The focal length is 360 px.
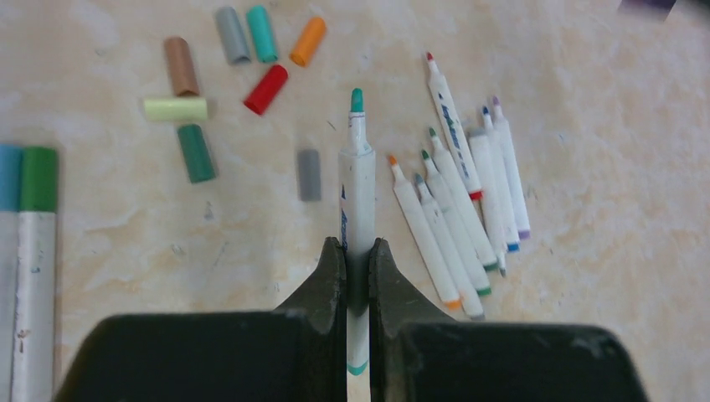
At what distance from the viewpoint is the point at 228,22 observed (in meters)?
0.204

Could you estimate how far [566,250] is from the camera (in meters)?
0.303

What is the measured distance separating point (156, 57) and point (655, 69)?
18.56 inches

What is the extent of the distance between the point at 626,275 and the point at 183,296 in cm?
36.8

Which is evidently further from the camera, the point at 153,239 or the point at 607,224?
the point at 607,224

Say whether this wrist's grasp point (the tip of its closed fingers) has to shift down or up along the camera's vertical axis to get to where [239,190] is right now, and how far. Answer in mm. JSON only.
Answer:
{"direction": "up", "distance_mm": 25}

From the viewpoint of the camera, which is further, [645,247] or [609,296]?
[645,247]

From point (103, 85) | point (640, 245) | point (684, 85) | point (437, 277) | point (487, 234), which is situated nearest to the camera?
point (103, 85)

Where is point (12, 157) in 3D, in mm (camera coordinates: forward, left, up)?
(160, 156, 19)

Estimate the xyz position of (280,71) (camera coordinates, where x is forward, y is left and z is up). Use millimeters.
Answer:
(212, 48, 76)

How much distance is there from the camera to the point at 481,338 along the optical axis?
0.032m

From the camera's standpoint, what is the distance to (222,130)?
205mm

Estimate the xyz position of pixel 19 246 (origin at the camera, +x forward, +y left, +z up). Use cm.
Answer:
(15.8, 15.0, -2.0)

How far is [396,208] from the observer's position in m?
0.245

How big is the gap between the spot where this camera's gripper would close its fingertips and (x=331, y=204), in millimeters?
81

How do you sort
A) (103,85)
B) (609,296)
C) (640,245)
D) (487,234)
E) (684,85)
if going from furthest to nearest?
(684,85) > (640,245) > (609,296) > (487,234) > (103,85)

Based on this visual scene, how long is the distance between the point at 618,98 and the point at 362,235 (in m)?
0.364

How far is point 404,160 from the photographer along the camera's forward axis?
0.822ft

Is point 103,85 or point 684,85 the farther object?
point 684,85

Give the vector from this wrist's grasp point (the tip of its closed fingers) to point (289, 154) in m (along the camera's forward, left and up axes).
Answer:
(0.069, 0.043, 0.047)

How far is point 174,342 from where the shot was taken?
32 millimetres

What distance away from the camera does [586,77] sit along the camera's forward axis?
33.8 centimetres

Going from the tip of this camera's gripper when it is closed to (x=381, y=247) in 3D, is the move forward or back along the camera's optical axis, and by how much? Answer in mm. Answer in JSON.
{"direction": "back", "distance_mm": 20}

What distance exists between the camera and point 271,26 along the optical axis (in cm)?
21.7

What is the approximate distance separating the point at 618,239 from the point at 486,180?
0.557 ft

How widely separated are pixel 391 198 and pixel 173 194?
0.430 feet
